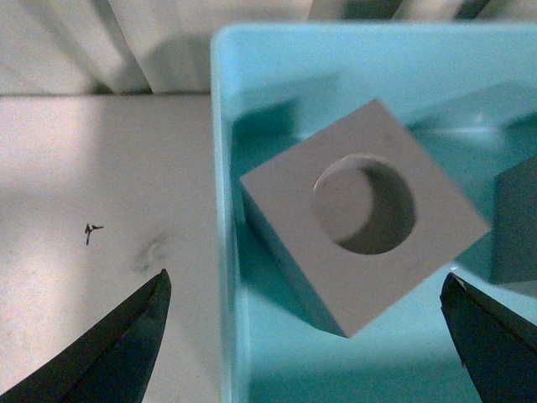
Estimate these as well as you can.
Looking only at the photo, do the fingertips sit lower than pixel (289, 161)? yes
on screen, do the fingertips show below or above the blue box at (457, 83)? below
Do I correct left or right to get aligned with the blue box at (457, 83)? right
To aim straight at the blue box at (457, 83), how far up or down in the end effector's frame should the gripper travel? 3.0 cm up
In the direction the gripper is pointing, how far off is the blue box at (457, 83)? 15.4 cm
